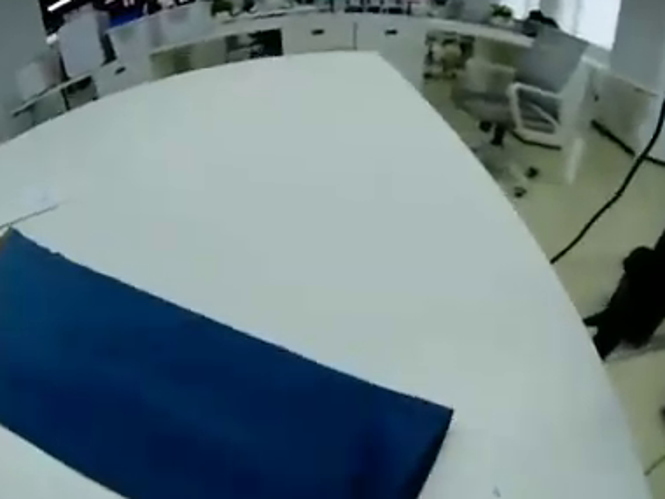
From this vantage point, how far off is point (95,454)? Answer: About 13.1 cm
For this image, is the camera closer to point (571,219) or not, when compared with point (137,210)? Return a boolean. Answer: False
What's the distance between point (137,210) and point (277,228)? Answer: About 13.9 cm
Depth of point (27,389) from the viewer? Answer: About 15.7 cm
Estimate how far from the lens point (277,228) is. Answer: About 25.4 cm
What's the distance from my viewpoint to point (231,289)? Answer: About 21.1 cm
